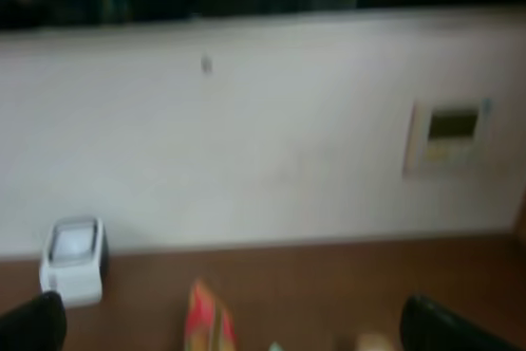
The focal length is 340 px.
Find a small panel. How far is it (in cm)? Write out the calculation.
Pixel: (451, 129)
Edges: (409, 138), (483, 135)
Apparent size = √((483 - 409)² + (138 - 135)²) = 74 px
Real size ≈ 12.8 cm
Distance from the camera = focal length × real size / apparent size = 340 × 12.8 / 74 = 58.8 cm
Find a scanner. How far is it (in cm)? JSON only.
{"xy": [73, 259], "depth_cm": 54.2}
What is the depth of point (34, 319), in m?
0.080
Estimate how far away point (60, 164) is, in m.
0.598
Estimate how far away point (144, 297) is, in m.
0.546
